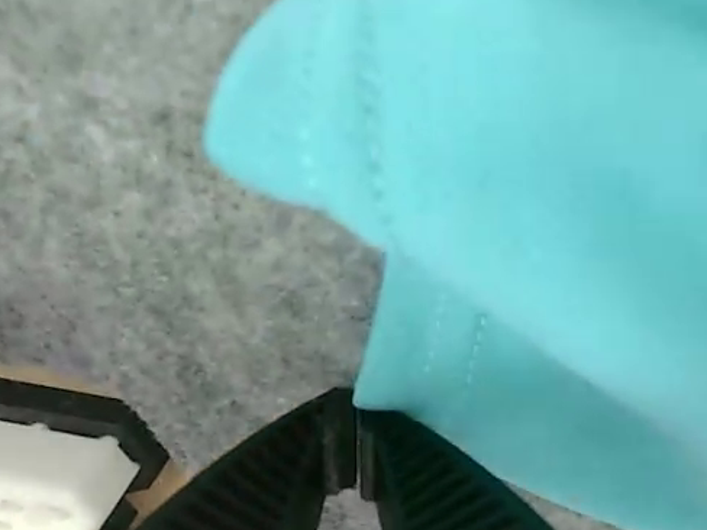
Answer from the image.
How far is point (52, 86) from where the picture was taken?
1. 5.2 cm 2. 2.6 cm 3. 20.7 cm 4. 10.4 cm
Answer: 4.
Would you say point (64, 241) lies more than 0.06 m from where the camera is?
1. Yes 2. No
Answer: 1.
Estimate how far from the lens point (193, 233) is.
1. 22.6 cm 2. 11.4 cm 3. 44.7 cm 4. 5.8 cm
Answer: 2.
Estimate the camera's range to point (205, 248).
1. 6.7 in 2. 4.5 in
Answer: 2.
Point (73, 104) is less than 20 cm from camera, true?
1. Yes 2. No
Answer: 1.
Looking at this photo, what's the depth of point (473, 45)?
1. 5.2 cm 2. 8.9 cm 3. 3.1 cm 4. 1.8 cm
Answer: 2.
